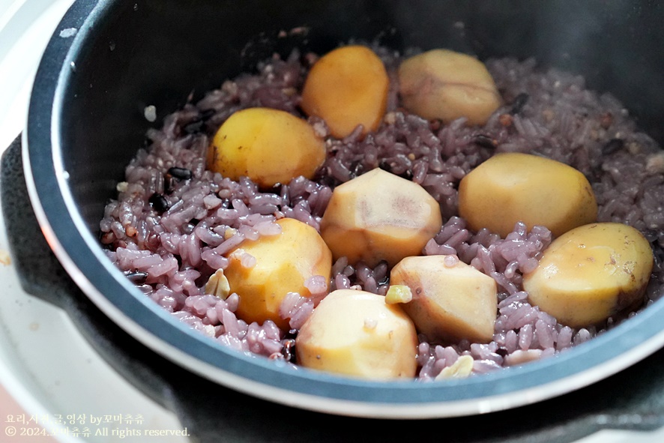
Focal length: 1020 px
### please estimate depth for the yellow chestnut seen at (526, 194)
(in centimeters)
Approx. 26 cm.

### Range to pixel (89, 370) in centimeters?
Approx. 21 cm.

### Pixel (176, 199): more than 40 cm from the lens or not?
No.

